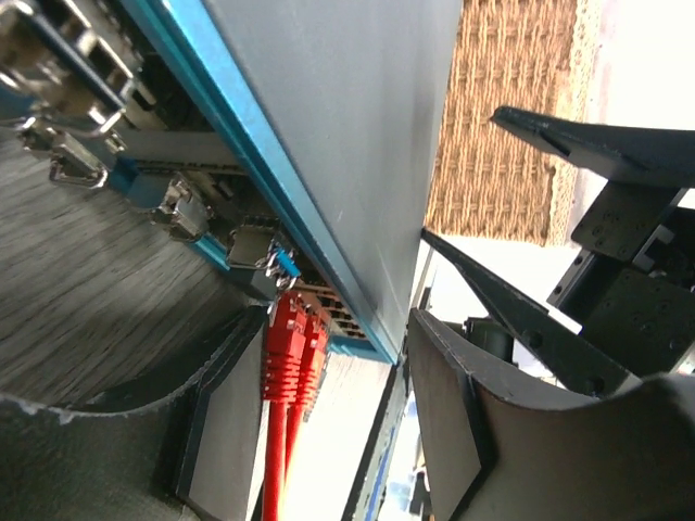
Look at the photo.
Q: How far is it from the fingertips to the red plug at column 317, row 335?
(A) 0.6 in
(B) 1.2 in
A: A
